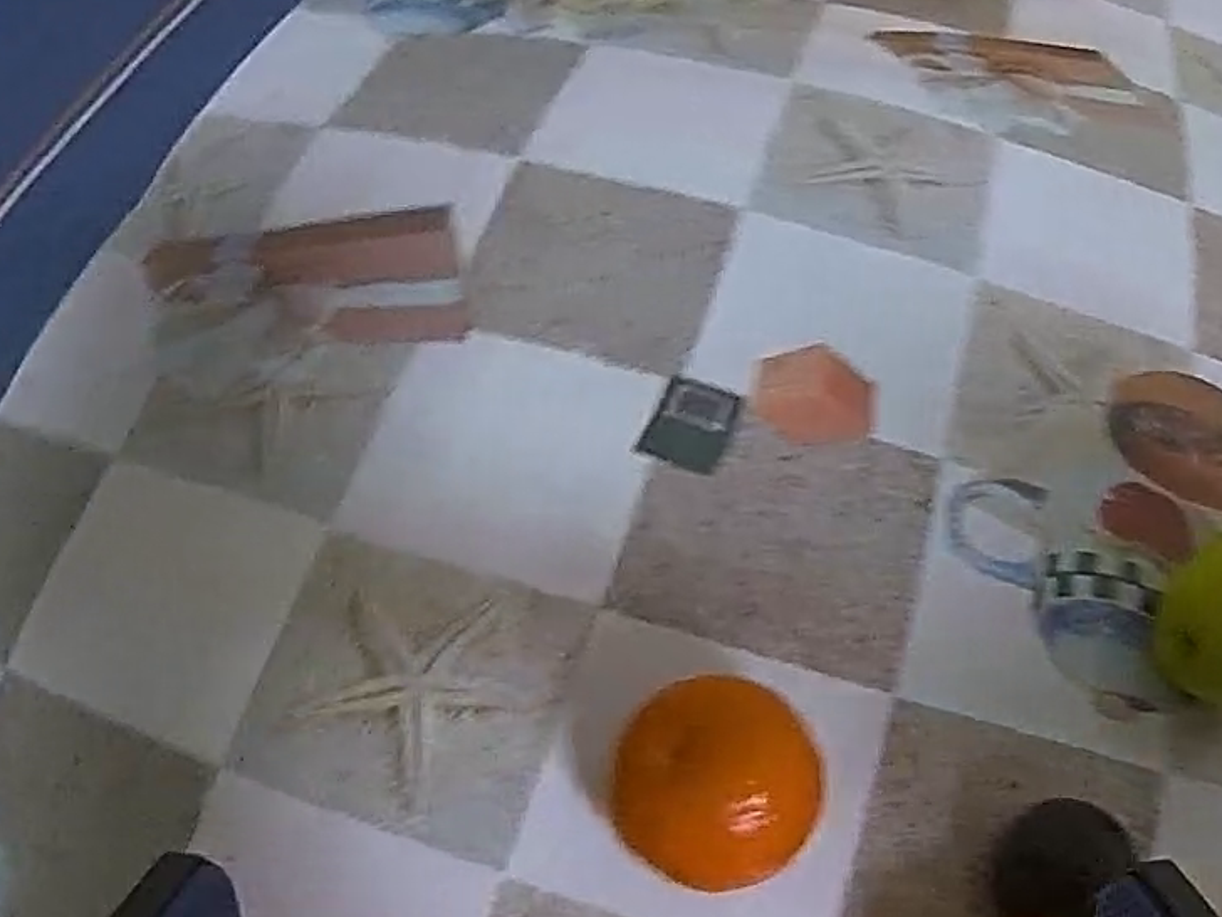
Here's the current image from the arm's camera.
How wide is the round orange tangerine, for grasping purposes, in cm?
4
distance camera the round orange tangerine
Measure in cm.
17
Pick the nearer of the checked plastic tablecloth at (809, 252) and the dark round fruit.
dark round fruit
